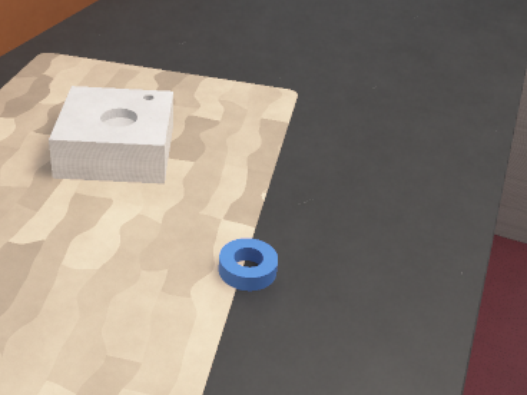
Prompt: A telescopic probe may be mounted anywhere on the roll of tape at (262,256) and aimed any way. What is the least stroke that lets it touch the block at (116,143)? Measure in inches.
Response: 6 in

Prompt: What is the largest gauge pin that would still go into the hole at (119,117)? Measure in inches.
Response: 2 in

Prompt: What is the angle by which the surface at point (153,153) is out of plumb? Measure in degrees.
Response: 0°

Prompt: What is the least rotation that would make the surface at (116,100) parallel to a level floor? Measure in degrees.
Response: 1°

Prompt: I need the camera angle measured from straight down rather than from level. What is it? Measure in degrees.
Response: 54°

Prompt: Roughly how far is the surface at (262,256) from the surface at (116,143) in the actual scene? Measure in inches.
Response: 9 in

